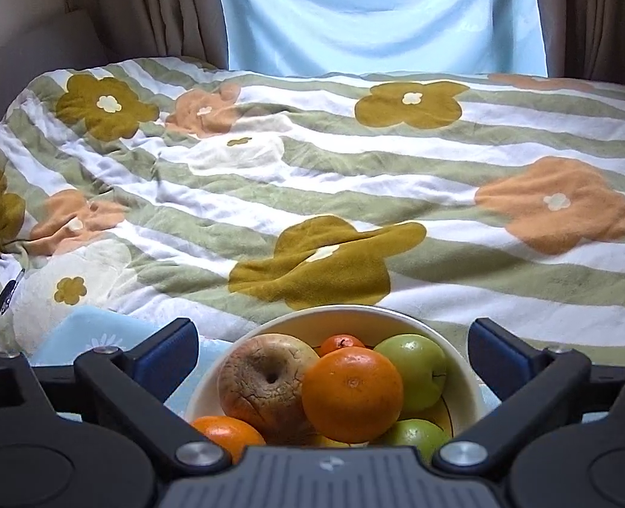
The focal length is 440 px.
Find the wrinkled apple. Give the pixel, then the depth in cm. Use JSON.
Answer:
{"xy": [268, 385], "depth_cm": 27.4}

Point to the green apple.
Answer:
(412, 370)

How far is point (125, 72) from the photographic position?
1.306 meters

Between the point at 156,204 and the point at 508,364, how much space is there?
3.069 ft

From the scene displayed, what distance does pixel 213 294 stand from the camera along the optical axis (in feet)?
2.262

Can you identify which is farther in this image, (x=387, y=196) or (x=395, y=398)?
(x=387, y=196)

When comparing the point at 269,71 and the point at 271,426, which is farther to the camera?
the point at 269,71

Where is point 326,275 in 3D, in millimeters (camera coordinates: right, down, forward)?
(20, 31, 653)

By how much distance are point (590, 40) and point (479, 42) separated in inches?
14.95

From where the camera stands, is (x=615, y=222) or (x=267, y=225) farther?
(x=267, y=225)

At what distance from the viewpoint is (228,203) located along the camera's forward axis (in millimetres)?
878

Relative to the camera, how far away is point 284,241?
2.518 feet

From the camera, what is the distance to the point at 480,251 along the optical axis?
0.624 m

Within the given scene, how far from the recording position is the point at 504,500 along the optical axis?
4.9 cm

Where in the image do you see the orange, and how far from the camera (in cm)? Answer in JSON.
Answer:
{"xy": [352, 394], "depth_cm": 23.5}

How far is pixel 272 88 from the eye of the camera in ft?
3.843

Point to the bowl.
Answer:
(464,377)

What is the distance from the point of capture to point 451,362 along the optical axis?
0.946 ft

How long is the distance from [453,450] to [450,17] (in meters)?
1.494

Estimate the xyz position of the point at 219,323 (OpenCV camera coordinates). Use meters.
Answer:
(-0.132, 0.099, 0.623)

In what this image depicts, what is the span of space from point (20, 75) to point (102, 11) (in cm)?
43.3
